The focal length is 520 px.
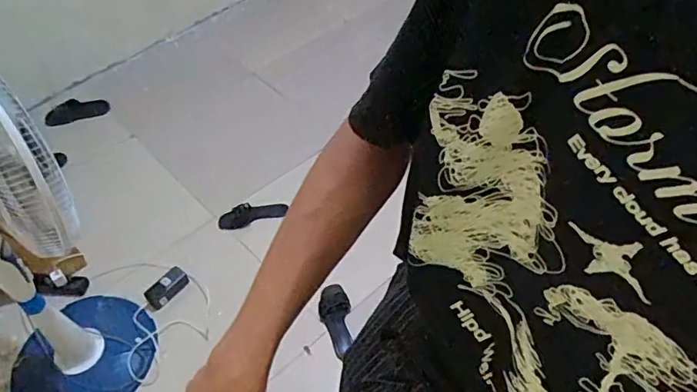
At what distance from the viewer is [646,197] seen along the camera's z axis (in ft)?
0.759

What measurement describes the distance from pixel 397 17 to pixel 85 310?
2.008m

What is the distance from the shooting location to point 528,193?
12.51 inches

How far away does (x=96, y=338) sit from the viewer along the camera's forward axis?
1491mm

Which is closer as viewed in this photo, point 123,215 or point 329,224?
point 329,224

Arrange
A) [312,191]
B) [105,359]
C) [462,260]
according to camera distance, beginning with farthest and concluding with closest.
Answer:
[105,359] > [312,191] > [462,260]

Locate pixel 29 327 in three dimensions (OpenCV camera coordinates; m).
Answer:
(-0.939, 0.389, 1.541)

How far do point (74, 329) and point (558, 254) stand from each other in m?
1.527

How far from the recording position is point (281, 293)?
0.416m

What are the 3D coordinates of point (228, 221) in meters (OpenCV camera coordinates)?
(-0.419, 0.090, 1.833)

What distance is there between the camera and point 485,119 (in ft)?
0.983

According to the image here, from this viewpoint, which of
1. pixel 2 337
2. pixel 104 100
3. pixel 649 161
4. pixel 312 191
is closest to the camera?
pixel 649 161

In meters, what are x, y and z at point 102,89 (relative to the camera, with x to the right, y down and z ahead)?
(-1.063, -0.461, 2.261)

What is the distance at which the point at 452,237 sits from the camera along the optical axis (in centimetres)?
38.1

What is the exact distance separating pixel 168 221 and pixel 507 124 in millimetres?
1662

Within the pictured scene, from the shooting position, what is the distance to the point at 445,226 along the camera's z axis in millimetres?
374

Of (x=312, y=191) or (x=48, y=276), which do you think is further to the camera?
(x=48, y=276)

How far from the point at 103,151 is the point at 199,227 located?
53.8 centimetres

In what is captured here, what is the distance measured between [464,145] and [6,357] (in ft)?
5.406

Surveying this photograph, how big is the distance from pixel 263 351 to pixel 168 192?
162.3cm

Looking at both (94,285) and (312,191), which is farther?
(94,285)

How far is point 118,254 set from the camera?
1665 millimetres

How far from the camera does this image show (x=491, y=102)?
29.5cm
